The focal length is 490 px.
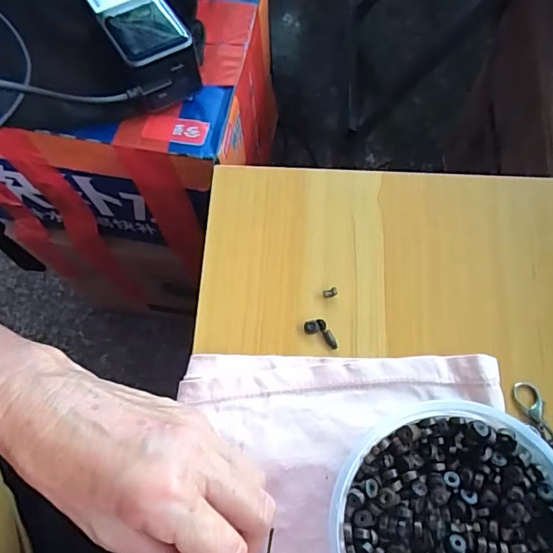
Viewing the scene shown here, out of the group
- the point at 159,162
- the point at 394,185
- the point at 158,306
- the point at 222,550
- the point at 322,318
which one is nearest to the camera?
the point at 222,550

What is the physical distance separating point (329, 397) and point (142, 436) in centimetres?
10.9

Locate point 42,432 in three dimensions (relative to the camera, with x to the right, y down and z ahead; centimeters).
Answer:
(-9.8, 6.6, 20.4)

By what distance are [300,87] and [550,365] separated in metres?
0.910

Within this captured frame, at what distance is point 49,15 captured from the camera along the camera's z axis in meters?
0.464

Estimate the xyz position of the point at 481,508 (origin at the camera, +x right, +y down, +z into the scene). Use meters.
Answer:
(0.097, 0.109, 0.217)

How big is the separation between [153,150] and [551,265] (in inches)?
11.90

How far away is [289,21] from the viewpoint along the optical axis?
1.040m

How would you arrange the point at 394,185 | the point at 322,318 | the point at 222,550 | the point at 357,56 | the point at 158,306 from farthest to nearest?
the point at 357,56, the point at 158,306, the point at 394,185, the point at 322,318, the point at 222,550

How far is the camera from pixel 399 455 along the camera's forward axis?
0.219 meters

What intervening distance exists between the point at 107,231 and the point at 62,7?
220mm

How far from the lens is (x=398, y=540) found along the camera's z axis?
206mm

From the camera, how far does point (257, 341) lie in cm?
29.5

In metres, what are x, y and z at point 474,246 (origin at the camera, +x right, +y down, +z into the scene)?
(0.124, -0.018, 0.302)

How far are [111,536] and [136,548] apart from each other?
0.013 metres

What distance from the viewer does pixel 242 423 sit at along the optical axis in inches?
10.41

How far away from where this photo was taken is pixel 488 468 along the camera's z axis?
21.9cm

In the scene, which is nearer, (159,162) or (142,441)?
(142,441)

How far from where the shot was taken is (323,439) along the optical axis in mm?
258

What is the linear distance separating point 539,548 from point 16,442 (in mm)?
235

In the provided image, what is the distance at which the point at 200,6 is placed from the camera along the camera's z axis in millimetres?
470

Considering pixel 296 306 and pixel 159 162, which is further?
pixel 159 162

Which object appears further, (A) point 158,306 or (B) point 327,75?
(B) point 327,75
